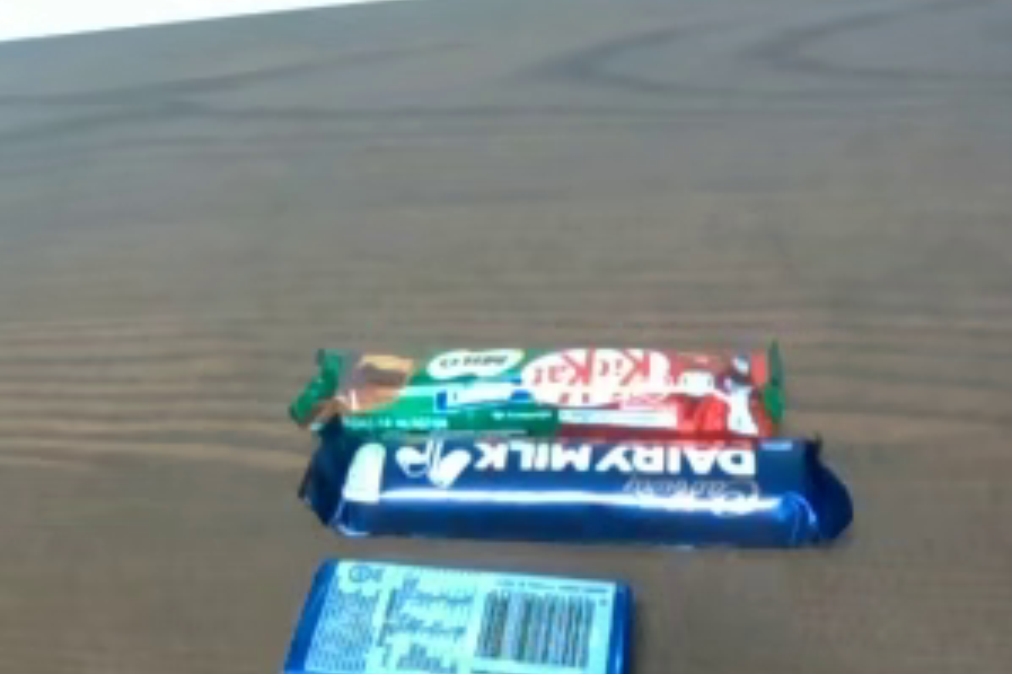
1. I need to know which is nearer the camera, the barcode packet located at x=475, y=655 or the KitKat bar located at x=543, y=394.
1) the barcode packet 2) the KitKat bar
1
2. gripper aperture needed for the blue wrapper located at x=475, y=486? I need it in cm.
2.6 centimeters
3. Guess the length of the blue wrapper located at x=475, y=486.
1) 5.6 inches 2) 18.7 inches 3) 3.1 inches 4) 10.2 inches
1
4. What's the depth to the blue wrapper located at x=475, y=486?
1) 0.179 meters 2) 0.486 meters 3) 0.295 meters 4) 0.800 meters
3
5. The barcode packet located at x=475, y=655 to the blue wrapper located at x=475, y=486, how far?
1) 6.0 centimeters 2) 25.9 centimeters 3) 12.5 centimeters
1
